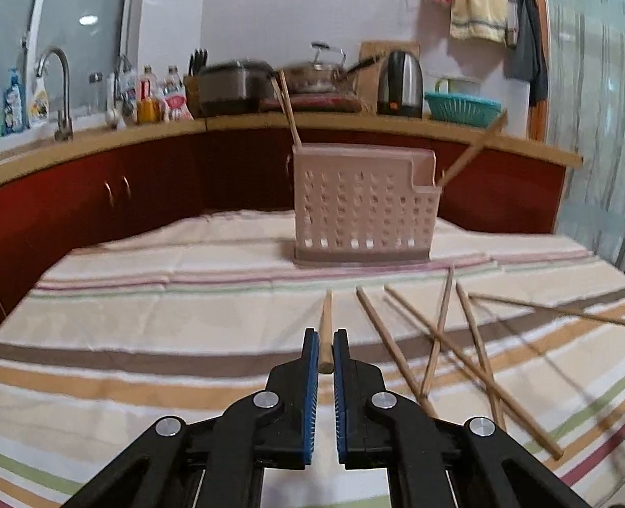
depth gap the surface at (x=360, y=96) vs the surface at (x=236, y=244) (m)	0.709
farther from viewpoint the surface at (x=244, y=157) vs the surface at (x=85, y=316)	surface at (x=244, y=157)
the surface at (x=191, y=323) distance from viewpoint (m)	0.292
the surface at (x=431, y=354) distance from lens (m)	0.248
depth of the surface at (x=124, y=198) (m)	0.730
